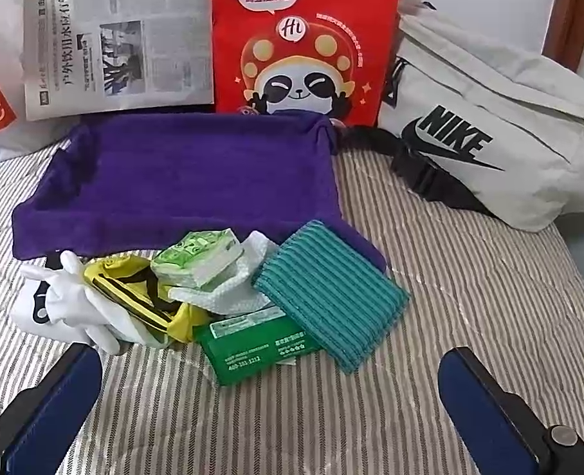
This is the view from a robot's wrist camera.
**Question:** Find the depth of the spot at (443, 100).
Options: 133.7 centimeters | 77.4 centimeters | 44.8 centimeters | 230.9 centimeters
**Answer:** 44.8 centimeters

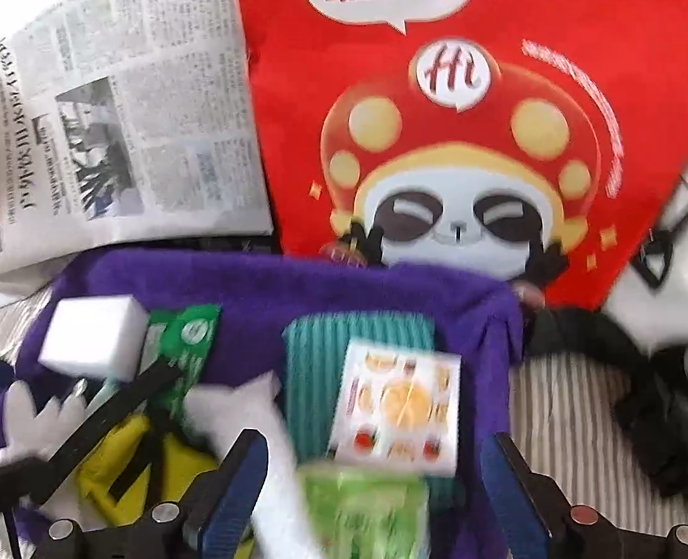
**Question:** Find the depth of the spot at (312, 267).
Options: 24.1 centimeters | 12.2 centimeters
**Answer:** 24.1 centimeters

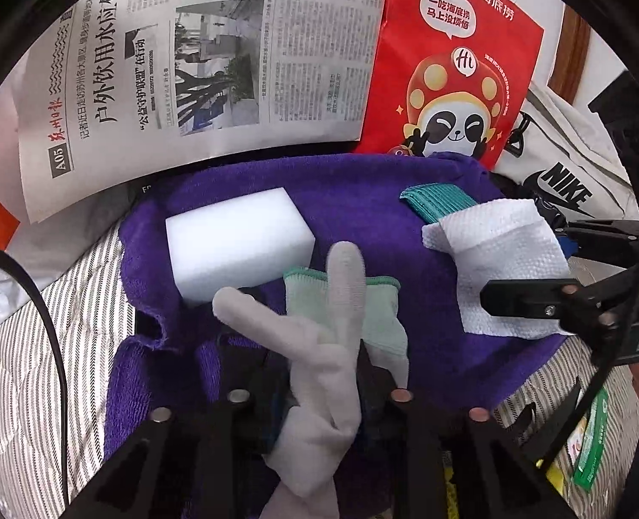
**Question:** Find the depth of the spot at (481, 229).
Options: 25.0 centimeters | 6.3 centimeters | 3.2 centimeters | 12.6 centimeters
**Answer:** 12.6 centimeters

